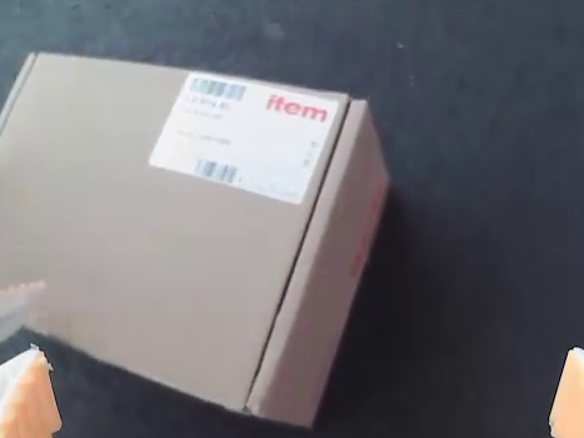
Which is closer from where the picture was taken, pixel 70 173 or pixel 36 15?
pixel 70 173

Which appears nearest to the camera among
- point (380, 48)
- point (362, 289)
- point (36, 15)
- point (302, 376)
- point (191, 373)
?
point (191, 373)

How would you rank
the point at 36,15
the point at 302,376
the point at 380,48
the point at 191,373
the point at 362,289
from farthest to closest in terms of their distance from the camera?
the point at 36,15, the point at 380,48, the point at 362,289, the point at 302,376, the point at 191,373

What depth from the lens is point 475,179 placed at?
1.101ft

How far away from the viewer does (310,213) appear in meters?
0.251

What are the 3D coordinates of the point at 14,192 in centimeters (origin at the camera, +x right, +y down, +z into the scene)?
(-12.7, -1.4, 29.2)

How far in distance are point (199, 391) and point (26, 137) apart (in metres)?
0.149

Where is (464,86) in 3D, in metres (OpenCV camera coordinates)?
(0.092, -0.072, 0.355)

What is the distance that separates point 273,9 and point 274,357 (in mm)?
239

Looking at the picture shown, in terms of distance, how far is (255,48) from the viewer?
0.394 metres

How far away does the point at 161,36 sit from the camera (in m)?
0.414

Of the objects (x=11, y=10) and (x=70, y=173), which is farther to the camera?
(x=11, y=10)

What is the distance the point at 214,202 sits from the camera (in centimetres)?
26.2

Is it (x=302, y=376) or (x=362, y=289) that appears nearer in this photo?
(x=302, y=376)

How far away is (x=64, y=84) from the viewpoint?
12.01 inches

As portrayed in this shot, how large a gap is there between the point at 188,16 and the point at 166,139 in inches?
6.62

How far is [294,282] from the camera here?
248 millimetres

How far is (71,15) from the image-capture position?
0.444 metres

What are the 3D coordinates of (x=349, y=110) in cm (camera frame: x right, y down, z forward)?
(2.2, -4.2, 26.1)

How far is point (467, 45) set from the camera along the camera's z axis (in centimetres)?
36.3

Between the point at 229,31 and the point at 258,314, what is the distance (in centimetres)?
21.9

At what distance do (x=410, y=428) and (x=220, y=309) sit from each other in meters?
0.115
